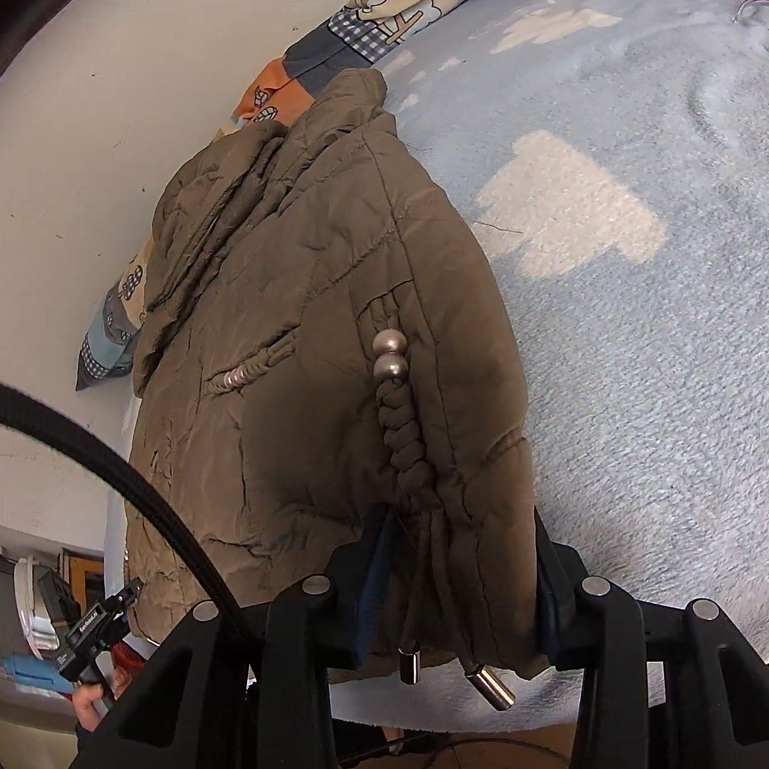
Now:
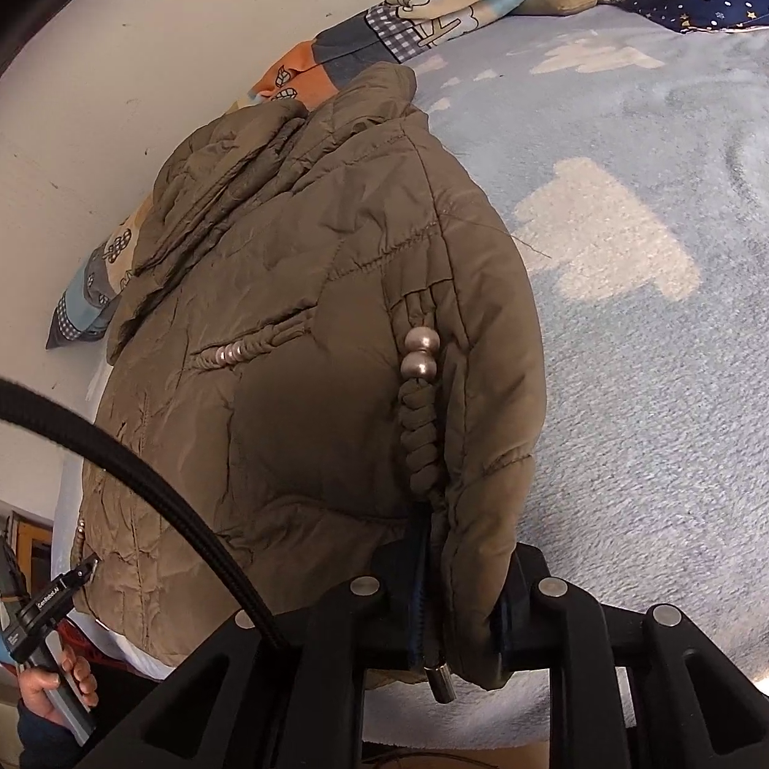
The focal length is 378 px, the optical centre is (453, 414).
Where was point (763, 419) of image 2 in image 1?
[747, 378]
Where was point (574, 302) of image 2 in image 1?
[537, 280]
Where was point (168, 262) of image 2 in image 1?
[177, 295]
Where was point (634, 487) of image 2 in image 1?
[610, 464]
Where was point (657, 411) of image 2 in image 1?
[628, 382]
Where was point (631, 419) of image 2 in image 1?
[601, 393]
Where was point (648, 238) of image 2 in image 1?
[608, 201]
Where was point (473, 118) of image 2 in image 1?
[438, 110]
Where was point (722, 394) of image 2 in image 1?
[698, 355]
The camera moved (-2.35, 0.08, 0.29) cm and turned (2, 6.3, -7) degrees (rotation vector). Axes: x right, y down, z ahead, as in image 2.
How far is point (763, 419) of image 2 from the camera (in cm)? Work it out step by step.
In image 1: (747, 378)
Lens distortion: too large to triangulate
Estimated depth ≈ 9.2 cm
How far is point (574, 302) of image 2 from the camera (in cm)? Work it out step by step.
In image 1: (537, 280)
Lens distortion: too large to triangulate
Estimated depth ≈ 13.1 cm
